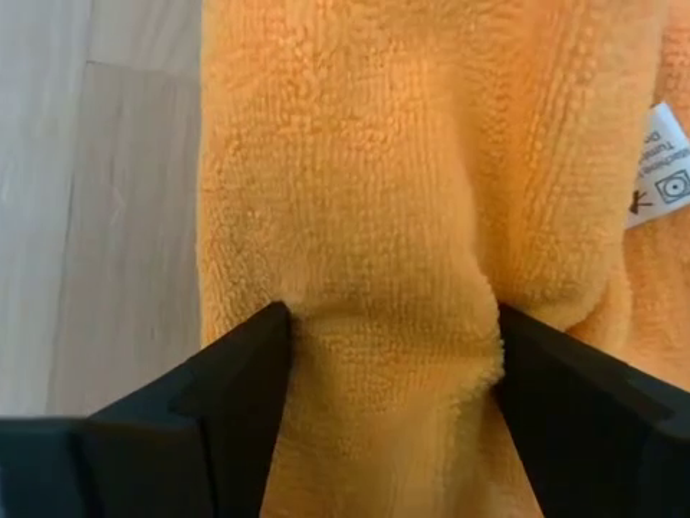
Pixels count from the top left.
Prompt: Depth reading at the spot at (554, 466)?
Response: about 79 millimeters

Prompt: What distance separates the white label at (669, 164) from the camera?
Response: about 100 millimeters

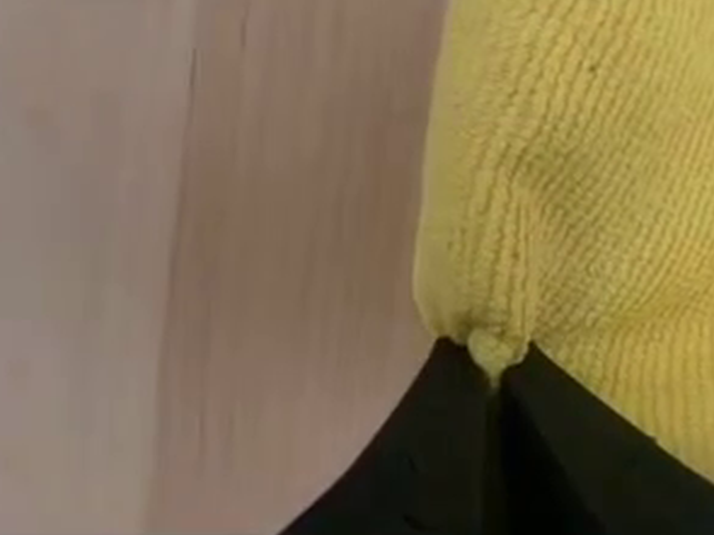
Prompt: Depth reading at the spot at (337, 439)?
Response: about 171 millimeters

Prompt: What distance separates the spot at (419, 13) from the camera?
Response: about 156 millimeters

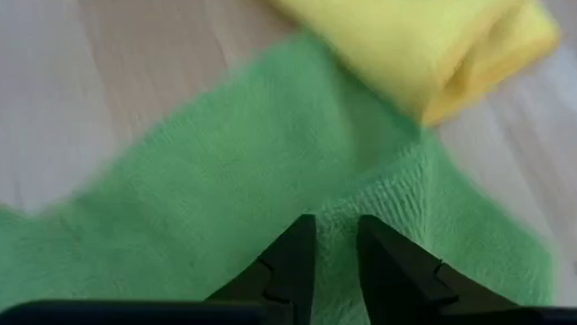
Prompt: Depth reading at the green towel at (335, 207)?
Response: about 120 millimeters

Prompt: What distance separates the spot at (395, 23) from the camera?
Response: about 132 millimeters

